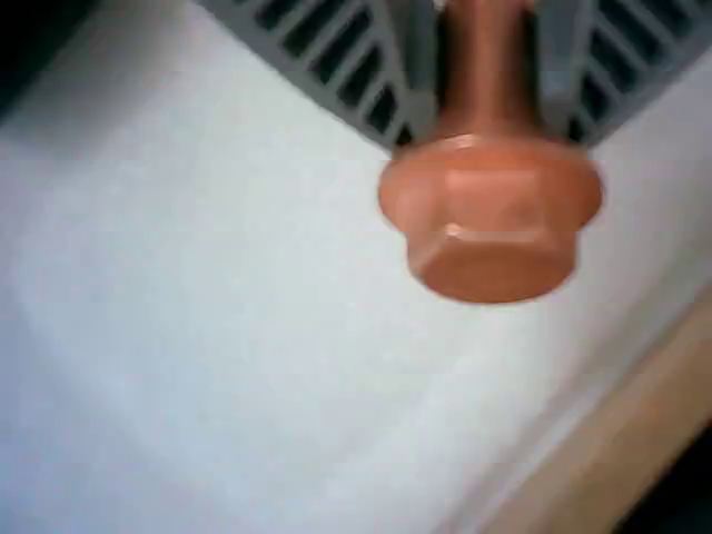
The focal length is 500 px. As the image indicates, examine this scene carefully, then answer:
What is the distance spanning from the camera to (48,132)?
137 mm

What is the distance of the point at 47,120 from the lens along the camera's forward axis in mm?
136

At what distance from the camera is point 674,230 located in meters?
0.128

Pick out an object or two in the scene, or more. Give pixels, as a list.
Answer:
- held bolt (490, 217)

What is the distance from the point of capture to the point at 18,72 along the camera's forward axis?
13.3 centimetres

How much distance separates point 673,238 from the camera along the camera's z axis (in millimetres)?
128

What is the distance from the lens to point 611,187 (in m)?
0.126
